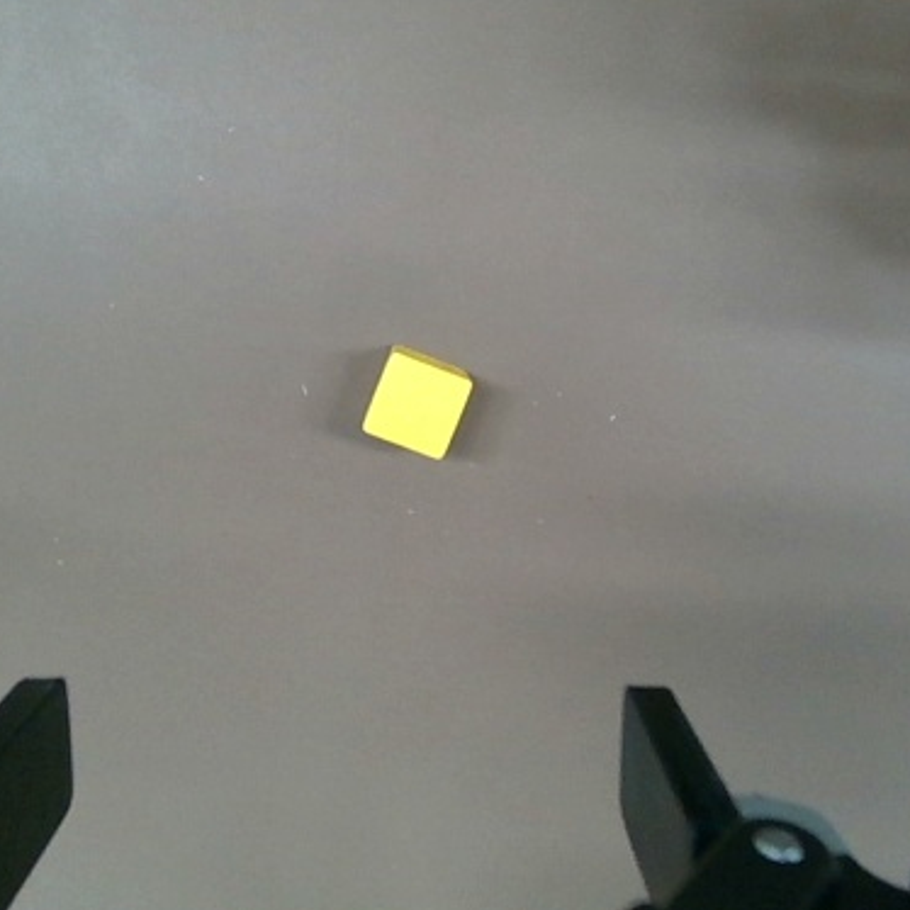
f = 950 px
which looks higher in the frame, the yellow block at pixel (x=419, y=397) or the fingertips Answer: the yellow block at pixel (x=419, y=397)
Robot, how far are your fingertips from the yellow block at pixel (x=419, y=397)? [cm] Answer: 37.7 cm
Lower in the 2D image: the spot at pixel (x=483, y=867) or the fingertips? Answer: the spot at pixel (x=483, y=867)
